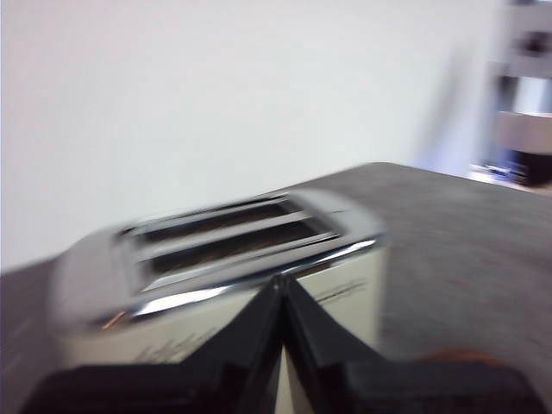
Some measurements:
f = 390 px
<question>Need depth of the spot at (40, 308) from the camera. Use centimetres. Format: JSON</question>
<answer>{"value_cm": 54.1}</answer>
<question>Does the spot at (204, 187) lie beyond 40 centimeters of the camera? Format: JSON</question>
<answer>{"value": true}</answer>
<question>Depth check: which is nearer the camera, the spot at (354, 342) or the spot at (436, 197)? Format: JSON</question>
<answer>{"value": "spot at (354, 342)"}</answer>
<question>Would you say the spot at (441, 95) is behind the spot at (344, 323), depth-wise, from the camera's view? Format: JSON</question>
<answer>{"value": true}</answer>
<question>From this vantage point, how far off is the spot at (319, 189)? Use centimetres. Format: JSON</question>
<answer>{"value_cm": 96.9}</answer>
